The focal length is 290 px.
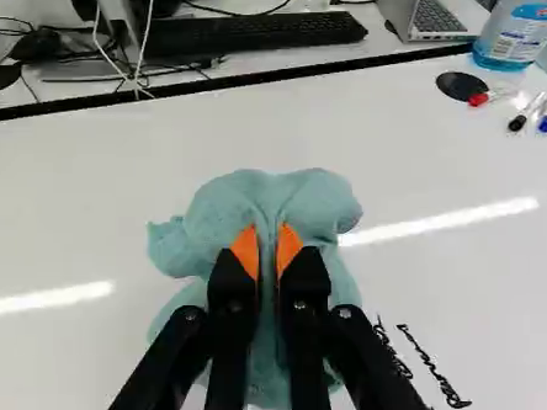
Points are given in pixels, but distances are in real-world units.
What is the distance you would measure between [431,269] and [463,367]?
96 mm

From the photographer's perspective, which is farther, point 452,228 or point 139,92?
point 139,92

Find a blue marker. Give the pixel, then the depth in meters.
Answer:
(546, 123), 0.460 meters

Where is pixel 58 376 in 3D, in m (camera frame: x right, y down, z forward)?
(-0.196, 0.156, 0.267)

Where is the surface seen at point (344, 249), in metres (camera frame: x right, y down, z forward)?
(0.081, 0.051, 0.348)

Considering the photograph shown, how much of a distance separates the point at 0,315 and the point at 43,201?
14.3 cm

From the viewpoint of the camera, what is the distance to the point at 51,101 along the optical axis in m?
0.476

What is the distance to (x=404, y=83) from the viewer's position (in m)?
0.526

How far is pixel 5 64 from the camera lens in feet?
1.738

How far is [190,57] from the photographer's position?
1.751ft

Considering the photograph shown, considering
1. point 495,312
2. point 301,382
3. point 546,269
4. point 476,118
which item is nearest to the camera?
point 301,382

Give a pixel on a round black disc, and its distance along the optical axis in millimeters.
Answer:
[462,86], 522 millimeters

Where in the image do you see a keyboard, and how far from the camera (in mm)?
[254,32], 556 mm

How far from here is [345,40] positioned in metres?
0.583

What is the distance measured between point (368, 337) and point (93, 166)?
423 mm

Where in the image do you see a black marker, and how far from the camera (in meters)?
(519, 122), 0.460 meters

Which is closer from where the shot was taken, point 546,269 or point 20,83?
point 546,269

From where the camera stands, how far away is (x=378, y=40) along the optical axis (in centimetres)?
60.2

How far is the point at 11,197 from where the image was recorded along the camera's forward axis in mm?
373

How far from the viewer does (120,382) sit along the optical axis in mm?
267

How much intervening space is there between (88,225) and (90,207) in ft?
0.091
